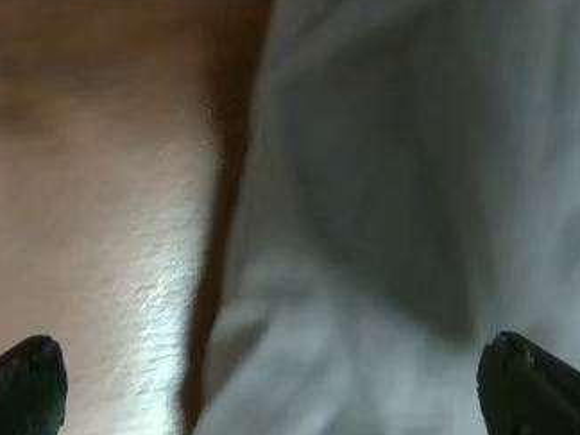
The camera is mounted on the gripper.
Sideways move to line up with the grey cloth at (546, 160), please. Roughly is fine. 8 centimetres right
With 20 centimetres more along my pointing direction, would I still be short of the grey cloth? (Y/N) N
